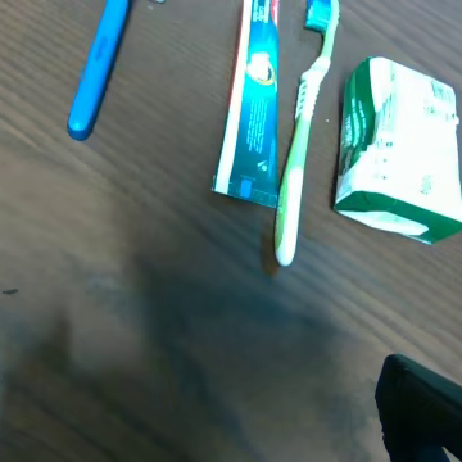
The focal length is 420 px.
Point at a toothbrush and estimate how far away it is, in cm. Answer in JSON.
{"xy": [285, 223], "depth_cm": 19.2}
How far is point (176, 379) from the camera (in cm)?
16.7
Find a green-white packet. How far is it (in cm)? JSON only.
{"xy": [399, 177], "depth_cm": 18.6}
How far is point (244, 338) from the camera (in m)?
0.18
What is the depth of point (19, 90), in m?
0.20
